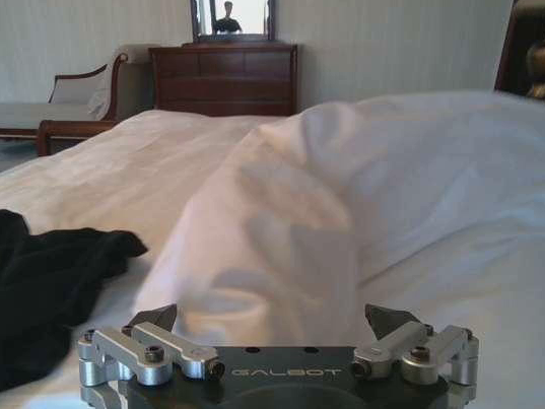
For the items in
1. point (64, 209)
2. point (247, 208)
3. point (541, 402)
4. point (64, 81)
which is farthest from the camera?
point (64, 81)

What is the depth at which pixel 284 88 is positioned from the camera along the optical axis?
10.037 feet

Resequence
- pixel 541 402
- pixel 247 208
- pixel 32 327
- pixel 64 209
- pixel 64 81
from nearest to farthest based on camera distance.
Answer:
pixel 247 208 → pixel 541 402 → pixel 32 327 → pixel 64 209 → pixel 64 81

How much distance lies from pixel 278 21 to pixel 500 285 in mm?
3324

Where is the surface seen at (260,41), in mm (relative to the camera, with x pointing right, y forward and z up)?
(-102, 3305, 1339)

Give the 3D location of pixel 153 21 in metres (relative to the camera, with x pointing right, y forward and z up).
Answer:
(-1.028, 3.441, 1.581)

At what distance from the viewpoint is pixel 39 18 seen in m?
3.552

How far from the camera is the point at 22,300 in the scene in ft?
1.366

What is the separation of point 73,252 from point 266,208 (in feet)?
1.157

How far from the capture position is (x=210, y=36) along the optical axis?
11.140 ft

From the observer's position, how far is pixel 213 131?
4.381ft

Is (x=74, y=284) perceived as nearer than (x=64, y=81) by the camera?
Yes

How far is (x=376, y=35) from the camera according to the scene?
3.271 meters

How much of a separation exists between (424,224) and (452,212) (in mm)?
41

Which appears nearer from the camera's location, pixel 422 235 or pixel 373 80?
pixel 422 235

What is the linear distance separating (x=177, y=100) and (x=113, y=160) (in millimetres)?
2311

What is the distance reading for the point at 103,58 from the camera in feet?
11.826

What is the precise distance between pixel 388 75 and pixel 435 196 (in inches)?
125.20

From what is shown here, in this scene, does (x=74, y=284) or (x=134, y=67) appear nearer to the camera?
(x=74, y=284)

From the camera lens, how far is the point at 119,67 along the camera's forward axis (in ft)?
9.562

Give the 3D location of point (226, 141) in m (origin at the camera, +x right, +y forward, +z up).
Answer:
(-0.141, 1.223, 0.192)

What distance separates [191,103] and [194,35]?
2.171 ft

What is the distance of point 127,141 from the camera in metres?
1.230
